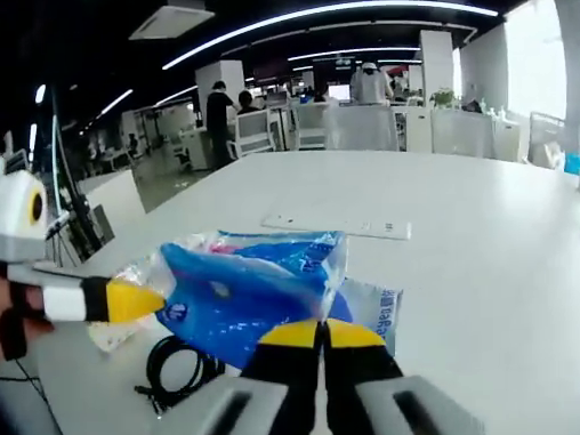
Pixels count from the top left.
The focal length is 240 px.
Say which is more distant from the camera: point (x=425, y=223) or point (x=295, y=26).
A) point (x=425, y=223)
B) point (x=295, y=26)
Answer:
B) point (x=295, y=26)
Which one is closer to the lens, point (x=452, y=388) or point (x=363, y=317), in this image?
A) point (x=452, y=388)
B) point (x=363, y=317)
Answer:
A) point (x=452, y=388)
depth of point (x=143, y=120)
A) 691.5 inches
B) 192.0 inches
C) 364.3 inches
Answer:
B) 192.0 inches
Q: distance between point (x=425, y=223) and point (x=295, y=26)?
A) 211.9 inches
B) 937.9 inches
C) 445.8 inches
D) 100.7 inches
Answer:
A) 211.9 inches
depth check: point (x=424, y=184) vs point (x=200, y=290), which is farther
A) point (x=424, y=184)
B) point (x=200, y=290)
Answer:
A) point (x=424, y=184)
